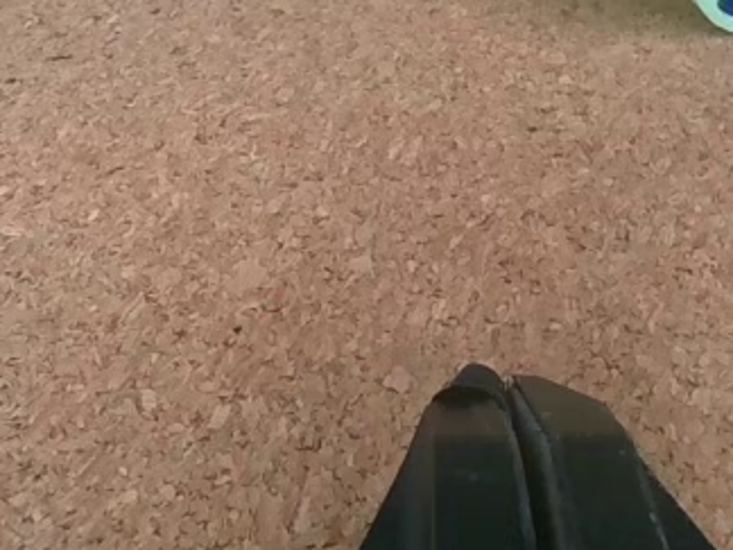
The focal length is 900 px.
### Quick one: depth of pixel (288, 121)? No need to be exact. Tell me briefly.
About 153 mm from the camera.

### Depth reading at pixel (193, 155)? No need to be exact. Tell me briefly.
Estimated at 147 mm.

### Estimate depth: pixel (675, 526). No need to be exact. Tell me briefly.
About 72 mm from the camera.

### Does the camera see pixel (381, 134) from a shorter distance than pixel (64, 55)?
yes

